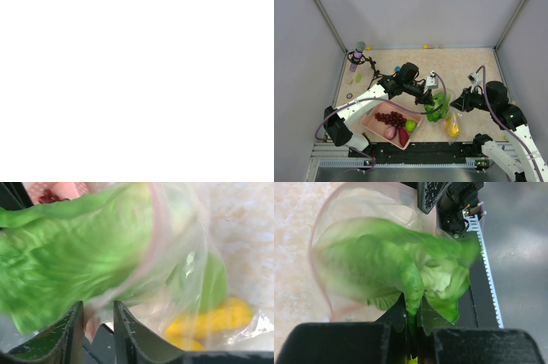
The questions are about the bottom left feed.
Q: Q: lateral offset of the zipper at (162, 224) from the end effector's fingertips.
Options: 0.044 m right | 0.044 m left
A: 0.044 m right
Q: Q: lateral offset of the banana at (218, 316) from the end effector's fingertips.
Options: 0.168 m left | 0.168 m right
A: 0.168 m right
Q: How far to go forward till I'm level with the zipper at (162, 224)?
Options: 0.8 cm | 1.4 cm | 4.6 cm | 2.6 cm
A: 4.6 cm
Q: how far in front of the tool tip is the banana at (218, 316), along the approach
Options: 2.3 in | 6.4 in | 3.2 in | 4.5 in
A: 3.2 in
